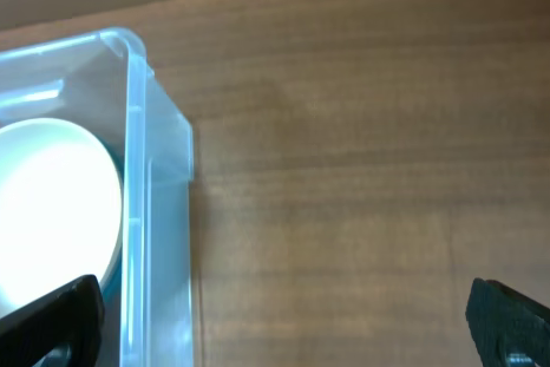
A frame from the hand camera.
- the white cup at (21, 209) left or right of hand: left
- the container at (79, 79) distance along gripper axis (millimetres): 244
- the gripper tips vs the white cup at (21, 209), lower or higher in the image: lower
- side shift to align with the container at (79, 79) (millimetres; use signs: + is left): 183
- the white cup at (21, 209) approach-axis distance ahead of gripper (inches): 9.6
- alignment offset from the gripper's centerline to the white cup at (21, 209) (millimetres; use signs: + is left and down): [271, 133]
